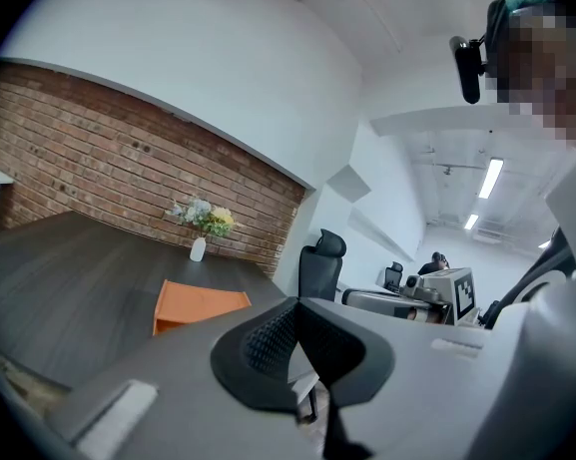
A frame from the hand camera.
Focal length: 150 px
> Give me the depth of point (260, 246). [cm] Digits only.
106.2
> If you stretched a string from the box at (190, 303) straight to point (260, 246), how long would it be (cm)? Digits only.
75.0
> Which one is farther, camera-wise: point (219, 126) or the box at (190, 303)?
point (219, 126)
> Out of point (361, 280) and point (298, 166), which is closer in?
point (298, 166)
> Distance, point (361, 280) to point (298, 166) (cm)? Digits only.
206.3
> What's the camera's distance to point (328, 199) (cm)? Digits only.
107.8
> Depth-wise, point (343, 250) or point (352, 254): which comes first?
point (343, 250)
